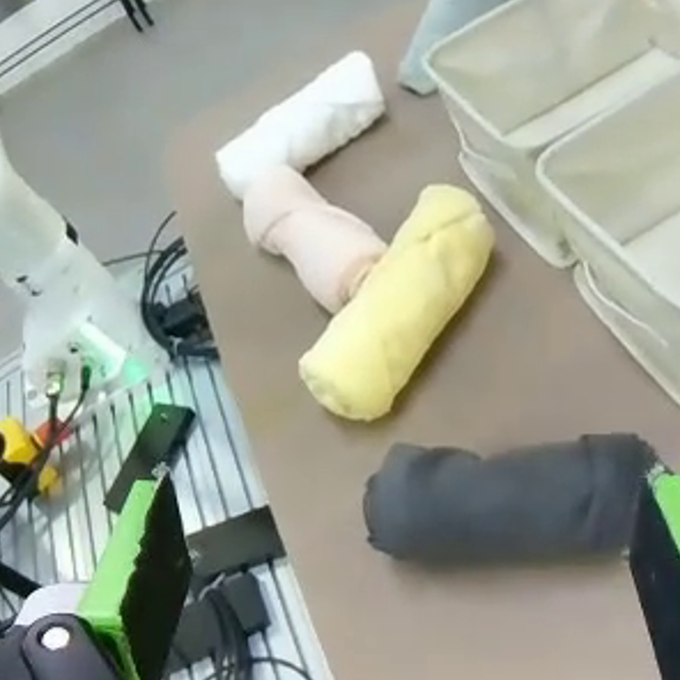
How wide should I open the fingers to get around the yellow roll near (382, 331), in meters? In reality, the yellow roll near (382, 331) is 0.08 meters wide.
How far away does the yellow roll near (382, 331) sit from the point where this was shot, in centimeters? From the viewpoint of this photo, the yellow roll near (382, 331) is 67 centimeters away.
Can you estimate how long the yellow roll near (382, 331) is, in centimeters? End to end, the yellow roll near (382, 331) spans about 22 centimeters.
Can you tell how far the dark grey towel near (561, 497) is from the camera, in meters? The z-distance from the camera to the dark grey towel near (561, 497) is 0.51 meters.
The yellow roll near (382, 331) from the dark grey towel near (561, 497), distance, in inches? distance from the yellow roll near (382, 331) to the dark grey towel near (561, 497) is roughly 9 inches
